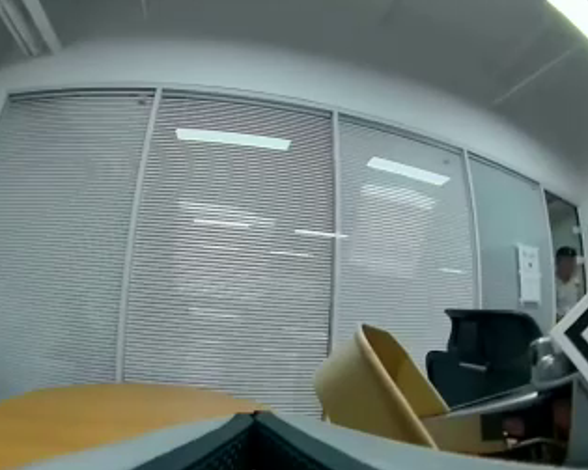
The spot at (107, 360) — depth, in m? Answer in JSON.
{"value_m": 1.115}
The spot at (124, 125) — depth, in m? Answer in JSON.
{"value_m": 1.454}
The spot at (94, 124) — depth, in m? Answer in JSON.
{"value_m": 1.408}
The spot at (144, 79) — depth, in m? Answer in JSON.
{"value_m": 1.564}
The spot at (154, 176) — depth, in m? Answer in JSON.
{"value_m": 1.418}
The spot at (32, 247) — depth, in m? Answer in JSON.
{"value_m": 1.143}
